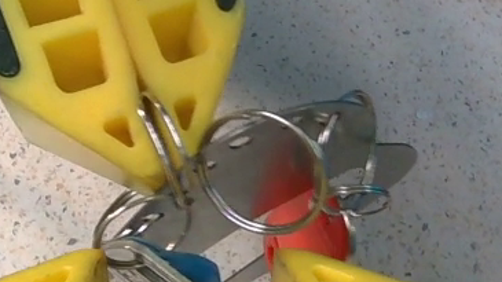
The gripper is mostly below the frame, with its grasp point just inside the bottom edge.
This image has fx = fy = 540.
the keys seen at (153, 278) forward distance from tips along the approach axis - 1.6 cm.
